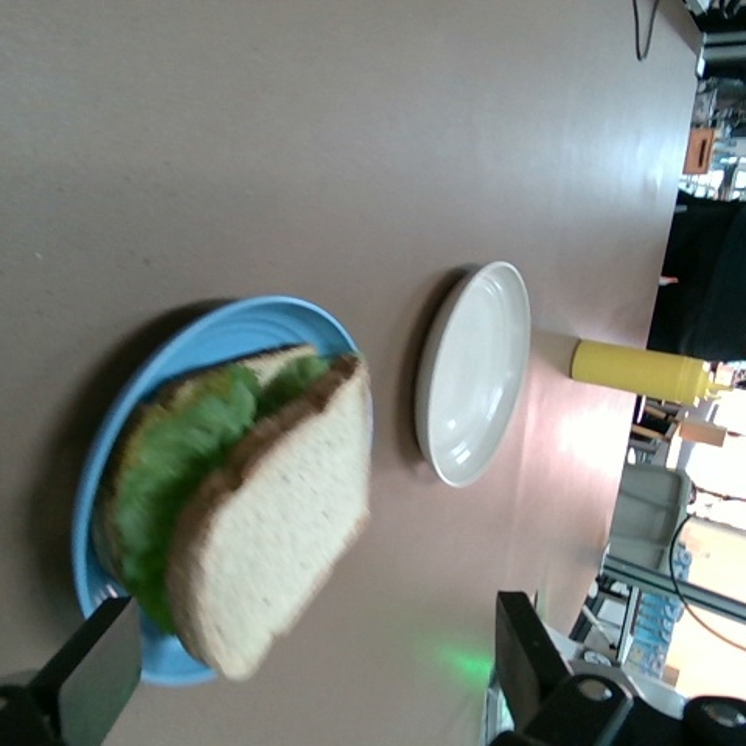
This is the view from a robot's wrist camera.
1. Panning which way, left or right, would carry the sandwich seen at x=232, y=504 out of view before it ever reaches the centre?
Right.
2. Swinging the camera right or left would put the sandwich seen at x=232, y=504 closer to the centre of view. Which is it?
Left.
